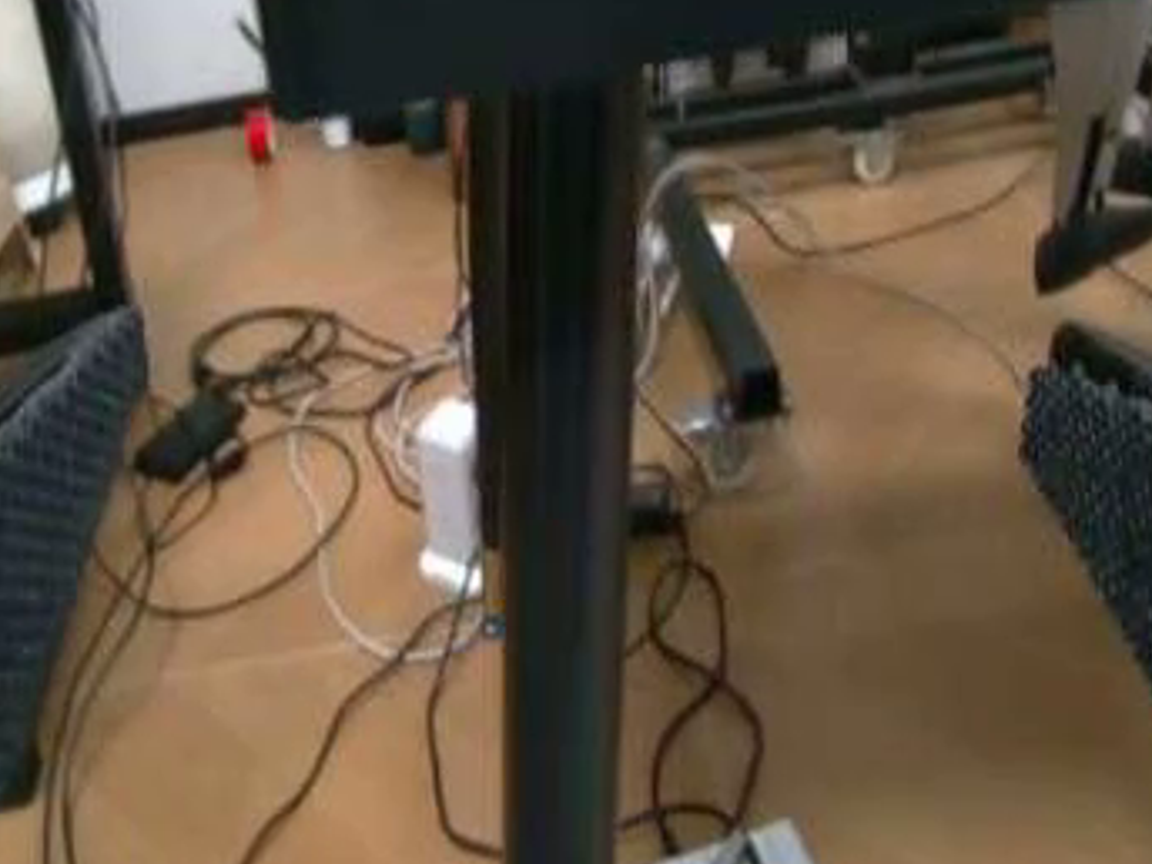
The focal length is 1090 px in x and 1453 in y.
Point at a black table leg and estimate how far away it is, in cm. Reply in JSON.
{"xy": [577, 138], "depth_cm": 32.3}
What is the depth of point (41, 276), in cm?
217.1
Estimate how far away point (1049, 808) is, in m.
1.000
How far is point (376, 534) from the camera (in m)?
1.408
